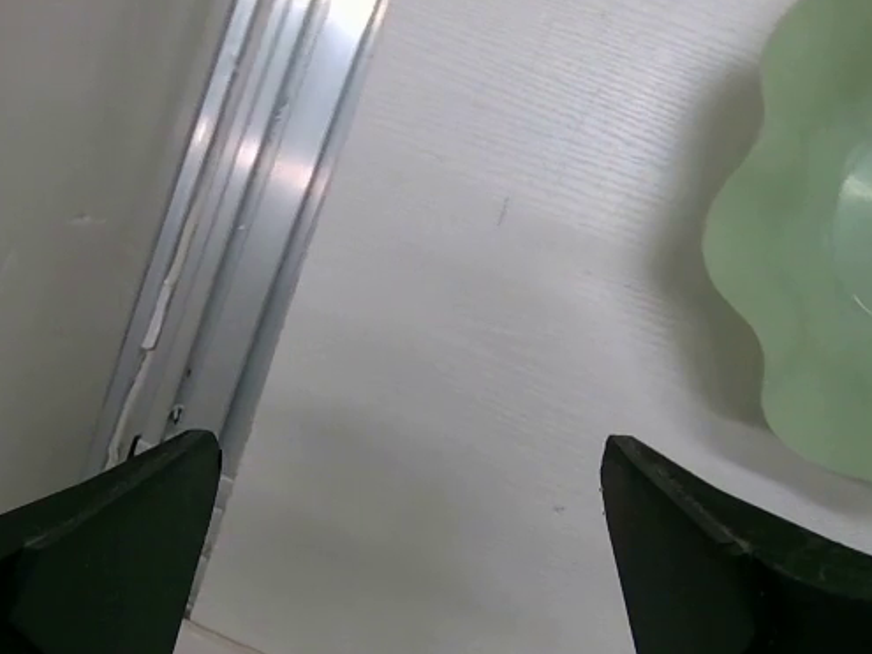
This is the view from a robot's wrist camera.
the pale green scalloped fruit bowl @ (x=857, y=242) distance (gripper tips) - 24.6 cm.
